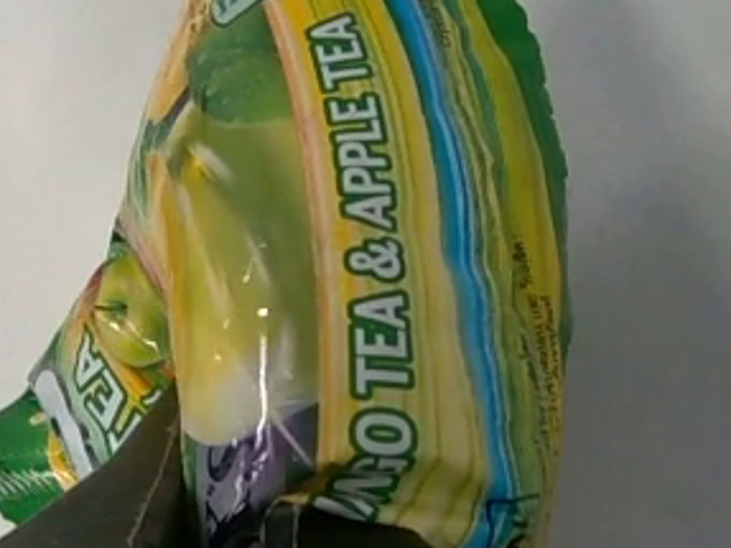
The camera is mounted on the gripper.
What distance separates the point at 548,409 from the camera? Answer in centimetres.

11.2 centimetres, roughly.

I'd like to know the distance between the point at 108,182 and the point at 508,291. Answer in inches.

About 8.5 inches.

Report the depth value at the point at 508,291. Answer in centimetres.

10.8 centimetres, roughly.

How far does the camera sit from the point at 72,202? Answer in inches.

The camera is 12.4 inches from the point at 72,202.

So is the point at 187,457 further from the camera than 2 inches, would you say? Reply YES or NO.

YES.

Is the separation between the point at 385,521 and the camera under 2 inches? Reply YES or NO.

NO.

